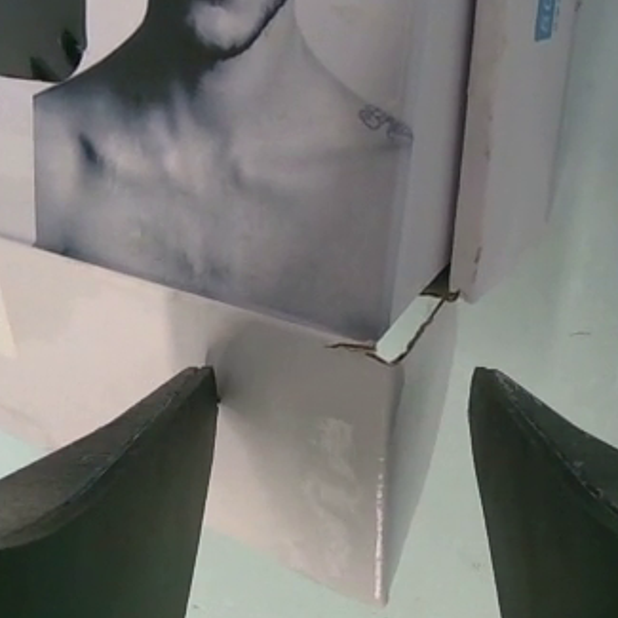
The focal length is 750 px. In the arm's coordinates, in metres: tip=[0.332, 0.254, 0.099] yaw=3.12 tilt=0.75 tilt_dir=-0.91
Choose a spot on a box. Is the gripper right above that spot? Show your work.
Box: at (246, 122)
Spot straight below the gripper: (341, 381)
Error right in the picture ≈ -0.011 m
Error up in the picture ≈ 0.052 m
Picture right, in the arm's axes = (cos(yaw), sin(yaw)) = (cos(3.12), sin(3.12)) = (-1.000, 0.022)
Picture up, in the arm's axes = (-sin(yaw), cos(yaw)) = (-0.022, -1.000)
Move = error right × picture right + error up × picture up = -0.011 × (-1.000, 0.022) + 0.052 × (-0.022, -1.000) = (0.010, -0.052) m
New position = tip + move = (0.332, 0.254) + (0.010, -0.052) = (0.342, 0.202) m
Length of the move = √(0.010² + (-0.052)²) = 0.053 m
Lined up (within 0.02 m)? 0.053 ≥ 0.02, so no
